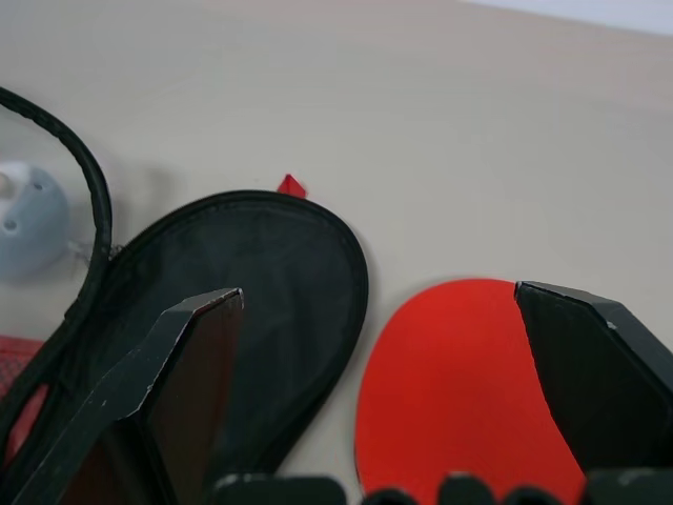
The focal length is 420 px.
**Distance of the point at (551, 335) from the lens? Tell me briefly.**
That's 9 cm.

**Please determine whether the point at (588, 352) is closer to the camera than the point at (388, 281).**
yep

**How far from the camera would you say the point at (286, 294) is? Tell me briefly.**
About 22 cm.

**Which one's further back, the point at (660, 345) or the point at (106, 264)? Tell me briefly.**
The point at (106, 264) is more distant.

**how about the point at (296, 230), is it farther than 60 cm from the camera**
nope

